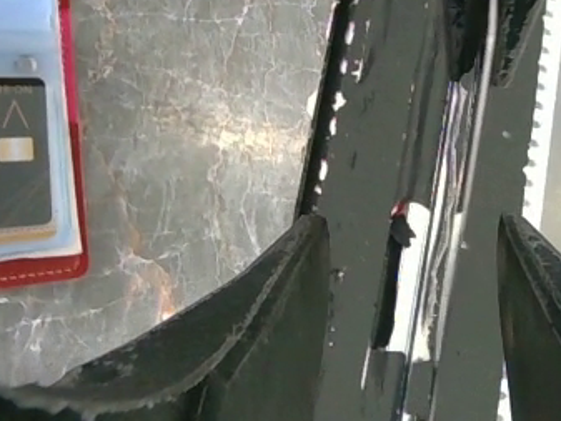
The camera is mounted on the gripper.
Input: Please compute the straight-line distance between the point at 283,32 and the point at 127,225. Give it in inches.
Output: 4.2 in.
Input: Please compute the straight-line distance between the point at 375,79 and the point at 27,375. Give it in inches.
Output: 7.3 in.
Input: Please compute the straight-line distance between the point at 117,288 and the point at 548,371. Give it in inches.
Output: 9.1 in.
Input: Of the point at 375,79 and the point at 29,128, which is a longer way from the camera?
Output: The point at 375,79.
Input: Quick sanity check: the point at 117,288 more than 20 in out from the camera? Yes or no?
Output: No.
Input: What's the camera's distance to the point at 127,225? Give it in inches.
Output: 11.7 in.
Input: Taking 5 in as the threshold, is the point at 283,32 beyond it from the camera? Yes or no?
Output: Yes.
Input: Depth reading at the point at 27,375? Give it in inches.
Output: 11.2 in.
